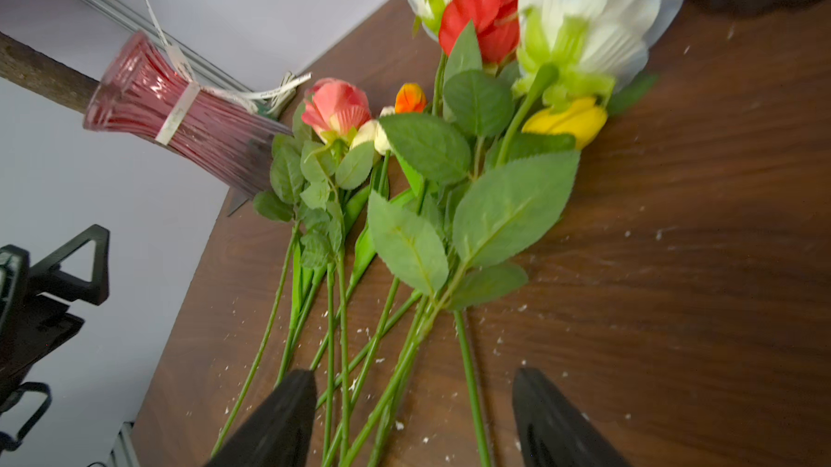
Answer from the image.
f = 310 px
Operator: Which way, and how far, should the hand shift sideways to be centered on the yellow tulip seen at (x=582, y=120)? Measure in inches.
Robot: 3.9in right
Operator: how far is the yellow tulip seen at (x=582, y=120) off the gripper line vertically in the hand cam
Measure in inches.
Robot: 2.1in up
Operator: how far do I still have to push forward to be even with the yellow tulip seen at (x=582, y=120)
Measure in inches.
Robot: 4.3in
